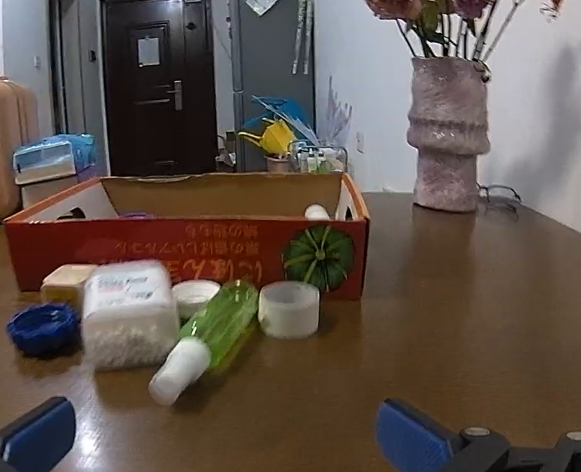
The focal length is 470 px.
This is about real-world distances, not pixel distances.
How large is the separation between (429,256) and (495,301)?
0.400 feet

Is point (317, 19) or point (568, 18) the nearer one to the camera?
point (568, 18)

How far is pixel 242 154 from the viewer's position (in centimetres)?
329.7

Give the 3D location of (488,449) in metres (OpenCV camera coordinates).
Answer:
(0.040, 0.040, 0.080)

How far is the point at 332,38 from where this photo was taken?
2480 mm

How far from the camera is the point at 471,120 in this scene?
2.175 ft

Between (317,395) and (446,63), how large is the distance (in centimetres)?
56.2

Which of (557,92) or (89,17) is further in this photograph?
(89,17)

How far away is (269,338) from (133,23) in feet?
16.310

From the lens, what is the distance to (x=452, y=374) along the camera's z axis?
0.928ft

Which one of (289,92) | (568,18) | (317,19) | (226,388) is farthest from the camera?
(289,92)

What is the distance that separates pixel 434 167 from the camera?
27.94 inches

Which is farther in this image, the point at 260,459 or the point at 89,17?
the point at 89,17

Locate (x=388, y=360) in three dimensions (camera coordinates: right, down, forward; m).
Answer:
(0.066, 0.080, 0.299)

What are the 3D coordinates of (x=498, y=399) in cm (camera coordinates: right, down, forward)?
(12.9, 9.4, 25.4)

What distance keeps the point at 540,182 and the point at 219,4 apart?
14.854ft

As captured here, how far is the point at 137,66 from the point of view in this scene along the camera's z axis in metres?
4.555

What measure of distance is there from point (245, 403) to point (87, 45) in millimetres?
4743

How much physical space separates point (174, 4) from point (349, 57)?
311.0 centimetres

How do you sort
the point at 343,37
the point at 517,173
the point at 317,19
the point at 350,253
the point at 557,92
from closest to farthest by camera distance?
1. the point at 350,253
2. the point at 557,92
3. the point at 517,173
4. the point at 343,37
5. the point at 317,19

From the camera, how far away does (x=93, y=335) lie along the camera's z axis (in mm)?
270

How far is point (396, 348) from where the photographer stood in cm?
31.6

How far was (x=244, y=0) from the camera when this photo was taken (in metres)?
2.939
